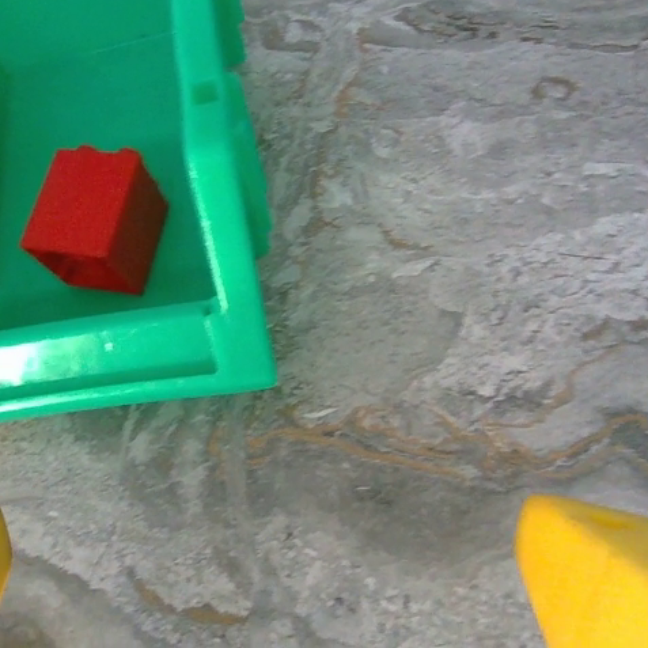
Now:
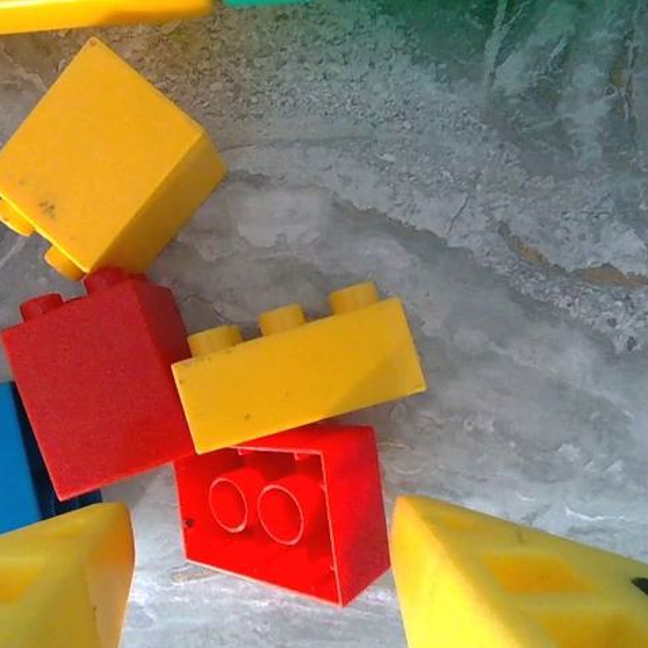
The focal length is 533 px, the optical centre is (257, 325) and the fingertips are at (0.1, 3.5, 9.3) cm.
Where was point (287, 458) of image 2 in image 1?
out of view
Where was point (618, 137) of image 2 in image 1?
[213, 496]
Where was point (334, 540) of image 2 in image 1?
out of view
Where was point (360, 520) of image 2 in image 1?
out of view
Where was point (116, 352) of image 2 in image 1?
out of view
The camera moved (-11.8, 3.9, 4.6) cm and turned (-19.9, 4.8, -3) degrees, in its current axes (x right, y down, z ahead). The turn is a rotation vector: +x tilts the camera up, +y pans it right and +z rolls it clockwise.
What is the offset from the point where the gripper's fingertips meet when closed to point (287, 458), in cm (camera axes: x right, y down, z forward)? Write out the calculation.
Same point in image 1: out of view, so can't triangulate
Estimated depth ≈ 12.2 cm
Right of the camera = (x - centre x) × depth / focal length = (287 - 257) × 12.2 / 533 = 0.7 cm
Down from the camera = (y - centre y) × depth / focal length = (458 - 325) × 12.2 / 533 = 3.0 cm
Offset = (right, down, depth) - fingertips = (0.7, 3.0, 12.2) - (0.1, 3.5, 9.3) = (0.6, -0.5, 2.9) cm
Is that point where the fingertips would close? no
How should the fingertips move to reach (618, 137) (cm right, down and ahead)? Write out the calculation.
Same point in image 1: (213, 496)
Lens distortion: small
Corrected for the turn = (213, 496) rotated by (19.9, -4.8, 3) degrees = (167, 303)
Disparity in x = 167 - 618 = -451 px
Pixels from centre = 167 - 257 = -90 px
Depth = (focal length × move right - pixels from centre × move ahead) / disparity = (533 × (-11.8) - (-90) × 4.6) / (-451) = (-6289.4 - (-414)) / (-451) = -5875.4 / (-451) = 13.0 cm
Right of the camera ≈ 9.0 cm
Down from the camera ≈ -4.6 cm
Offset = (right, down, depth) - fingertips = (9.0, -4.6, 13.0) - (0.1, 3.5, 9.3) = (8.9, -8.1, 3.7) cm
Is that point where the fingertips would close? no
